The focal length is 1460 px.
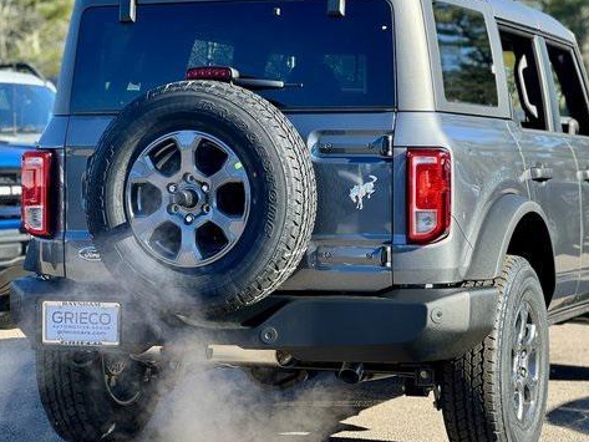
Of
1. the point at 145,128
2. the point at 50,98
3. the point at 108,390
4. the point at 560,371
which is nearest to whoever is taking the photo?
the point at 145,128

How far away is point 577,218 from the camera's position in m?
6.92

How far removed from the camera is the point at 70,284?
19.0 feet

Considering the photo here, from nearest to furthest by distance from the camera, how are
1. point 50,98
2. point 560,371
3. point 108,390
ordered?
1. point 108,390
2. point 560,371
3. point 50,98

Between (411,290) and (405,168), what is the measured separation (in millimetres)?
451

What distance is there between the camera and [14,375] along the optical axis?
8.65 meters

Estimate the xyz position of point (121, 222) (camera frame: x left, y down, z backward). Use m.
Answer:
(0.63, 0.00, -5.38)

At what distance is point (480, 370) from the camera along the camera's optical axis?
5.62m

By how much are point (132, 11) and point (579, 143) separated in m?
2.49

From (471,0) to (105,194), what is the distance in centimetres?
185

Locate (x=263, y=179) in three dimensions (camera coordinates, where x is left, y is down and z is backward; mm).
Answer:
(109, -145, -5157)

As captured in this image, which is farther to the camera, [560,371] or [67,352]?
[560,371]

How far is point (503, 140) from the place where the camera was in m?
6.00

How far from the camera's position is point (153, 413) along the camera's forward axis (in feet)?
23.2

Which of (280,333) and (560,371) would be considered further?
(560,371)

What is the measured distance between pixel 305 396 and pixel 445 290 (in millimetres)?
2418

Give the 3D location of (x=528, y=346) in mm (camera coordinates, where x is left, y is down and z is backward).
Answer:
(-987, 530, -6151)

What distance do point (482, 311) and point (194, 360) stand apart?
44.4 inches

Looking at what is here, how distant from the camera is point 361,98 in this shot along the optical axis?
5495 millimetres

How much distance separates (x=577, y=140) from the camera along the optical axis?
7266 mm

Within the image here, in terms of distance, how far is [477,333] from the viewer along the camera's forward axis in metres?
5.48

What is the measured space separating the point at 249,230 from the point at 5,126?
7.09 metres

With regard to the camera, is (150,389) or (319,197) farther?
(150,389)
